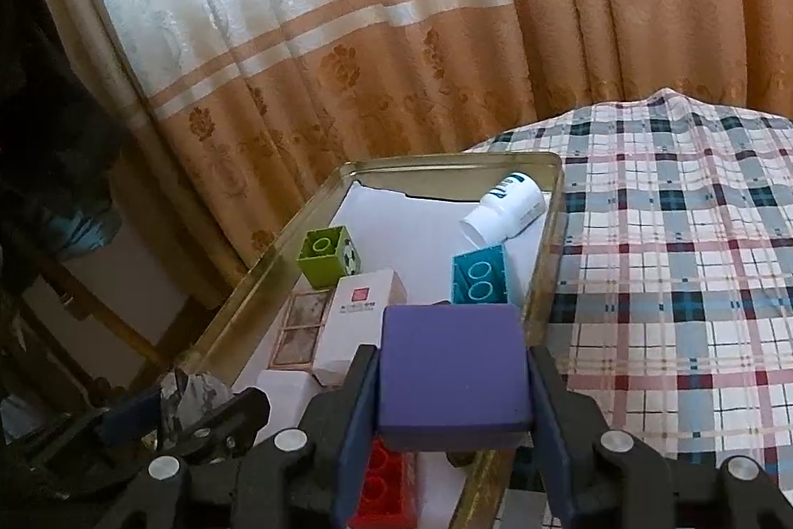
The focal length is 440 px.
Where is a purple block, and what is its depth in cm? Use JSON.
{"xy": [454, 365], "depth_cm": 10.9}
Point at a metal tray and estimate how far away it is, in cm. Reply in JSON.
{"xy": [462, 176], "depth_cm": 35.5}
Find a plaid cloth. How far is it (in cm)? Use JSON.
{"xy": [762, 292], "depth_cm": 22.4}
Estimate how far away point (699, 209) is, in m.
0.30
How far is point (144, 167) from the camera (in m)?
0.98
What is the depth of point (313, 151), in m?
0.83
